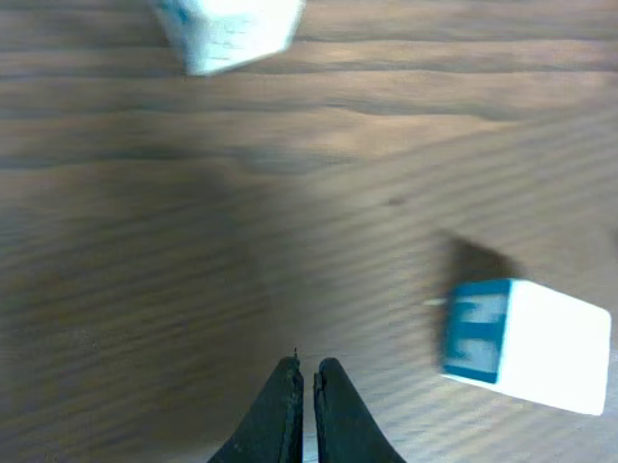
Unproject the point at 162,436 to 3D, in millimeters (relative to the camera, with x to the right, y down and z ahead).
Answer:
(-39, 54, 110)

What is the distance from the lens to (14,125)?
115 millimetres

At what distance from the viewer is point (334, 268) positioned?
13.1 cm

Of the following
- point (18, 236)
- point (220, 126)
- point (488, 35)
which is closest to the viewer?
point (18, 236)

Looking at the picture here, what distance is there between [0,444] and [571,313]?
152 mm

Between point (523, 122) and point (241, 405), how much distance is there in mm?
146

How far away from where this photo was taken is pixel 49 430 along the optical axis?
10.4 cm

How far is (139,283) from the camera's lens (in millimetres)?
116

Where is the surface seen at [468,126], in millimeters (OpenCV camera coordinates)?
(59, -39, 156)

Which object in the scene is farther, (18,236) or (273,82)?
(273,82)

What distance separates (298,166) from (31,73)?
0.081m

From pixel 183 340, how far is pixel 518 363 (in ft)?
0.295

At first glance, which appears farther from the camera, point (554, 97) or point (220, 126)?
point (554, 97)

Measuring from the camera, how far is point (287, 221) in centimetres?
13.0

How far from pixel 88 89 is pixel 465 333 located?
134 mm

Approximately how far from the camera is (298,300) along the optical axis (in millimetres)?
127

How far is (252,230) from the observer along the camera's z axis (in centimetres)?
12.7

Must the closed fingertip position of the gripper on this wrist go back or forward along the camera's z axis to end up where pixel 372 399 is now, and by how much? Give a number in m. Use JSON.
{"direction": "forward", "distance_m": 0.032}

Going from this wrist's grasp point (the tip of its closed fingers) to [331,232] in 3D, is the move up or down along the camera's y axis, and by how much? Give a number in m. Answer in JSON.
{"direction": "up", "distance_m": 0.034}

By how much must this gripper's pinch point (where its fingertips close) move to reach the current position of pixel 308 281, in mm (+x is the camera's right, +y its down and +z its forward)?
(1, -19, 33)

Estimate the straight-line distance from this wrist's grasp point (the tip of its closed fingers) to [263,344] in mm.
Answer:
29

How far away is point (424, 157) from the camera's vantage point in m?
0.148

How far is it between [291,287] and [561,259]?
0.105 m

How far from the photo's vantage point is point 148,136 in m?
0.124

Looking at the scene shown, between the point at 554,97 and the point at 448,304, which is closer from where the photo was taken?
the point at 448,304

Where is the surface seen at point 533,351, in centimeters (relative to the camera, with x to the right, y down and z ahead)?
(6.0, 3.2, 11.1)

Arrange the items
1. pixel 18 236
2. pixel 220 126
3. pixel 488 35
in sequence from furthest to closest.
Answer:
pixel 488 35 → pixel 220 126 → pixel 18 236
